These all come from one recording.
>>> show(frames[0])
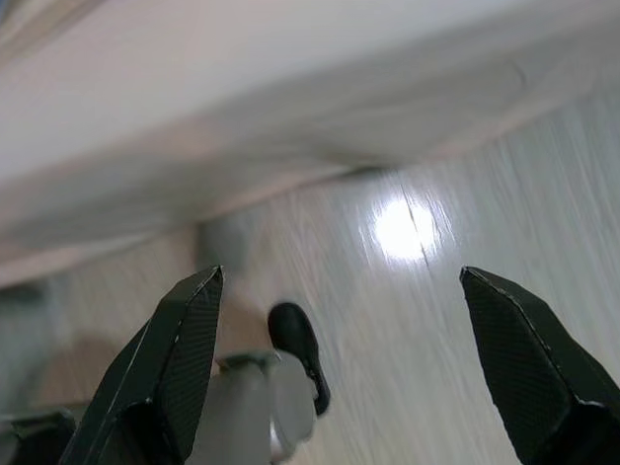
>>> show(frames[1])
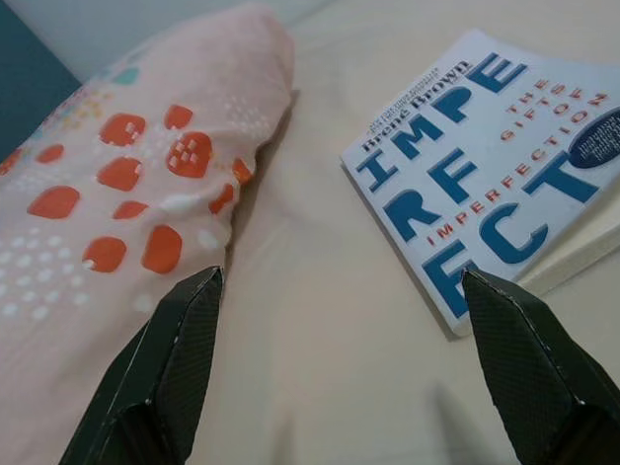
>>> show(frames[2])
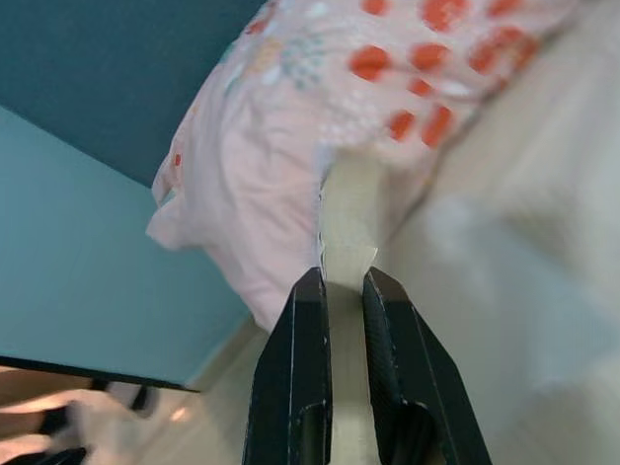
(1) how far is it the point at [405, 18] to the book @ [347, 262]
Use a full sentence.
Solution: The estimated distance from the book @ [347, 262] to the point at [405, 18] is 31.4 cm.
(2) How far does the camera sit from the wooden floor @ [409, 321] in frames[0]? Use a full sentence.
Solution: From the look of it, the wooden floor @ [409, 321] in frames[0] is 62.0 cm from the camera.
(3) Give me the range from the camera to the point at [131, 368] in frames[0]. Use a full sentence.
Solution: The depth at the point at [131, 368] in frames[0] is 7.2 cm.
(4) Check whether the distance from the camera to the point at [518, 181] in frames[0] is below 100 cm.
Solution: Yes.
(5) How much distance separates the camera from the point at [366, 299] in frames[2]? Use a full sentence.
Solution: The point at [366, 299] in frames[2] appears at a camera distance of 9.9 cm.
